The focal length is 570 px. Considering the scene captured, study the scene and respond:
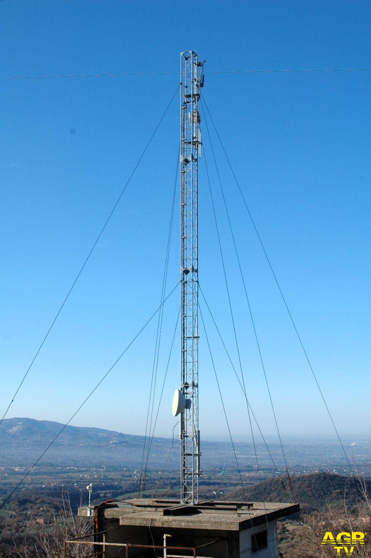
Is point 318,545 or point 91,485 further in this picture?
point 318,545

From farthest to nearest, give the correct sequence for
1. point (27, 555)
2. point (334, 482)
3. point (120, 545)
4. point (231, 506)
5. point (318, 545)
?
point (334, 482), point (27, 555), point (318, 545), point (231, 506), point (120, 545)

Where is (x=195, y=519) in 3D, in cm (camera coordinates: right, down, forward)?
(29, 702, 1653)

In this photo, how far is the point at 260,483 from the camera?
64327 mm

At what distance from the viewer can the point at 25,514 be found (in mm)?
74211

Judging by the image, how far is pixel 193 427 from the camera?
74.9ft

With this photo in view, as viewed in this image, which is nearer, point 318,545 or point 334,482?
point 318,545

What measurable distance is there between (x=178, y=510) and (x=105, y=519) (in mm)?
2636

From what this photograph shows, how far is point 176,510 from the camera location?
701 inches

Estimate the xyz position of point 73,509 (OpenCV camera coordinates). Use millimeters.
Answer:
(-15834, 32547, 79829)

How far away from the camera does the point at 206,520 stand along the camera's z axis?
1642cm

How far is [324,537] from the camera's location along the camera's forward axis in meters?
33.3

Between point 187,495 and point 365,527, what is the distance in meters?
20.7

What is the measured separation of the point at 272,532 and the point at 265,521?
4.50ft

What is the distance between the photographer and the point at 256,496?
65949 mm

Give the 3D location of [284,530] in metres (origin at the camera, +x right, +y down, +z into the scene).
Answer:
(8.25, 21.07, 47.39)

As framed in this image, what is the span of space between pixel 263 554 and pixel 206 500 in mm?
4819

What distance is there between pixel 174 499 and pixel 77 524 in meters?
20.2

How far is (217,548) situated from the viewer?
18343mm

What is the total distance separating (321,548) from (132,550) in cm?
1934

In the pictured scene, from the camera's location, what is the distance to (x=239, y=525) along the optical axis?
16.1 meters

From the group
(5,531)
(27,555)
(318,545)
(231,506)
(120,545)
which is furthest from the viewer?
(5,531)
